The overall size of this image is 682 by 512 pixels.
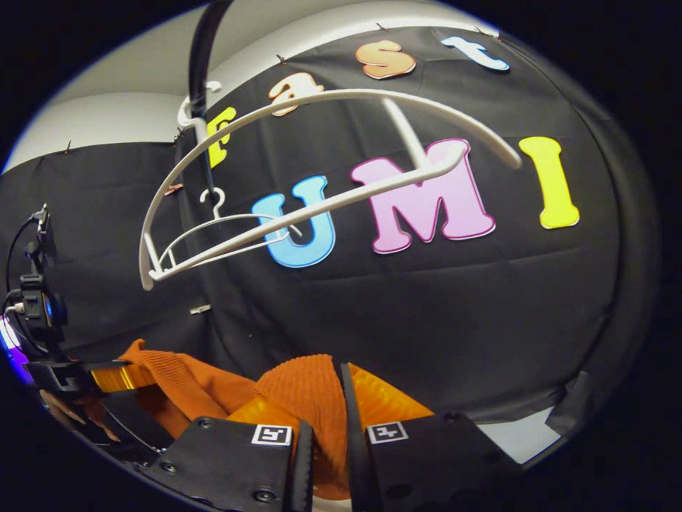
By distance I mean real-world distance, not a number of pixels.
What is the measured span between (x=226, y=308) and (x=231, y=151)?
2.658 feet

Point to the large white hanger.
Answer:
[328, 142]

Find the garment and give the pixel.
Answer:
[300,387]

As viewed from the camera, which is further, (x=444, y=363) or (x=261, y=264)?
(x=261, y=264)

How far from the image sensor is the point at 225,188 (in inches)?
31.66

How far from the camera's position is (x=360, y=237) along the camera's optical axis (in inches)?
25.33

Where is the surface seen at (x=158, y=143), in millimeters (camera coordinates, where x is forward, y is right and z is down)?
(830, -1037, -769)

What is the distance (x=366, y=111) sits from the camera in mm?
550

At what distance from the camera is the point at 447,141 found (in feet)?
1.578

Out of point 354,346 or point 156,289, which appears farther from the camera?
point 156,289

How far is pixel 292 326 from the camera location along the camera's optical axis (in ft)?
2.675

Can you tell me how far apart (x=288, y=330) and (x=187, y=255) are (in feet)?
2.103

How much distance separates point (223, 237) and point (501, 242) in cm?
100.4

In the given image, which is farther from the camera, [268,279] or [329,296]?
[268,279]

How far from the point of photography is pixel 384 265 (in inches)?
24.73

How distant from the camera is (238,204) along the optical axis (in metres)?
0.796

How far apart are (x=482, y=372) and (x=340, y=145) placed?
934 millimetres

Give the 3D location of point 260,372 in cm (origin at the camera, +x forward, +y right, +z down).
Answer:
(100.6, -41.9, 71.0)

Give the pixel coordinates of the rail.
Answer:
(200, 43)

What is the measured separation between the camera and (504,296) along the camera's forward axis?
49.2 cm
